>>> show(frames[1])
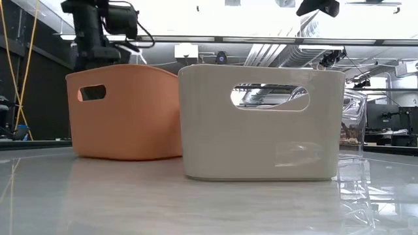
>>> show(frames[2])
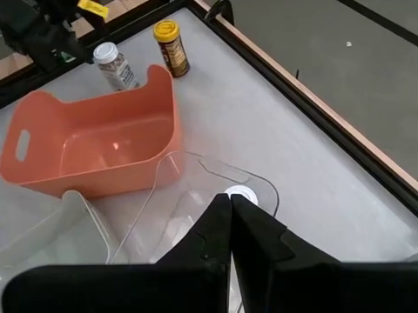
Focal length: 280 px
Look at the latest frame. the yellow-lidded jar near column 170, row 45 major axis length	4 in
